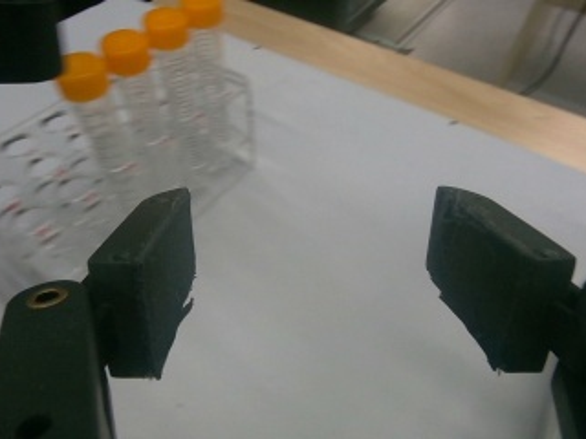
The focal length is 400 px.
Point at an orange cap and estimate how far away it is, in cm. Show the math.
Position in the image: (83, 79)
Edges: (57, 83), (105, 71)
Size in pixels = √((105 − 57)² + (83 − 71)²) = 49 px
Actual size ≈ 1.9 cm
Depth = focal length × actual size / size in pixels = 400 × 1.9 / 49 = 15.5 cm
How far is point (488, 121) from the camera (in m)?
0.354
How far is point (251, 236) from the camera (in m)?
0.255
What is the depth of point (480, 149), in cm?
30.2
